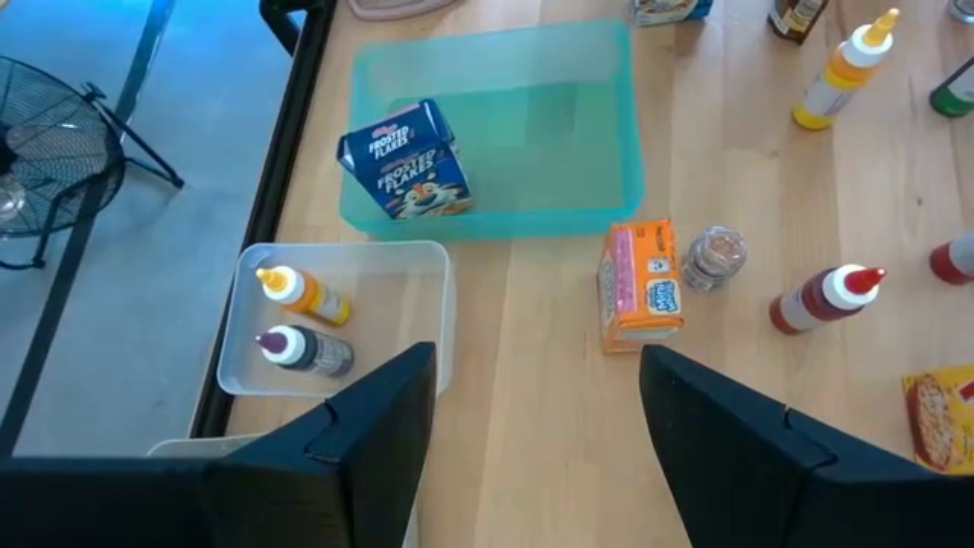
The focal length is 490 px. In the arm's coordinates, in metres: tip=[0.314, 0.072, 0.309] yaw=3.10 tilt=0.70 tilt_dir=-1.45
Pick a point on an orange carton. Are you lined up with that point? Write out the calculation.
Orange carton: at (641, 311)
Going straight down, the gripper lands at: (558, 430)
Gap right in the picture ≈ 0.056 m
Gap up in the picture ≈ 0.064 m
Picture right, in the arm's axes = (cos(yaw), sin(yaw)) = (cos(3.10), sin(3.10)) = (-0.999, 0.042)
Picture up, in the arm's axes = (-sin(yaw), cos(yaw)) = (-0.042, -0.999)
Move = gap right × picture right + gap up × picture up = 0.056 × (-0.999, 0.042) + 0.064 × (-0.042, -0.999) = (-0.059, -0.062) m
Goal = tip + move = (0.314, 0.072) + (-0.059, -0.062) = (0.255, 0.010) m
Length of the move = √((-0.059)² + (-0.062)²) = 0.086 m
Lined up (within 0.02 m)? 0.086 ≥ 0.02, so no
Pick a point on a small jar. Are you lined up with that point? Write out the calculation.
Small jar: at (716, 258)
Going straight down, the gripper lands at: (558, 430)
Gap right in the picture ≈ 0.126 m
Gap up in the picture ≈ 0.120 m
Picture right, in the arm's axes = (cos(yaw), sin(yaw)) = (cos(3.10), sin(3.10)) = (-0.999, 0.042)
Picture up, in the arm's axes = (-sin(yaw), cos(yaw)) = (-0.042, -0.999)
Move = gap right × picture right + gap up × picture up = 0.126 × (-0.999, 0.042) + 0.120 × (-0.042, -0.999) = (-0.131, -0.115) m
Goal = tip + move = (0.314, 0.072) + (-0.131, -0.115) = (0.183, -0.043) m
Length of the move = √((-0.131)² + (-0.115)²) = 0.174 m
Lined up (within 0.02 m)? 0.174 ≥ 0.02, so no
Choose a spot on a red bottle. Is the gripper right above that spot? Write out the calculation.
Red bottle: at (837, 294)
Going straight down, the gripper lands at: (558, 430)
Gap right in the picture ≈ 0.187 m
Gap up in the picture ≈ 0.078 m
Picture right, in the arm's axes = (cos(yaw), sin(yaw)) = (cos(3.10), sin(3.10)) = (-0.999, 0.042)
Picture up, in the arm's axes = (-sin(yaw), cos(yaw)) = (-0.042, -0.999)
Move = gap right × picture right + gap up × picture up = 0.187 × (-0.999, 0.042) + 0.078 × (-0.042, -0.999) = (-0.190, -0.070) m
Goal = tip + move = (0.314, 0.072) + (-0.190, -0.070) = (0.124, 0.002) m
Length of the move = √((-0.190)² + (-0.070)²) = 0.202 m
Lined up (within 0.02 m)? 0.202 ≥ 0.02, so no
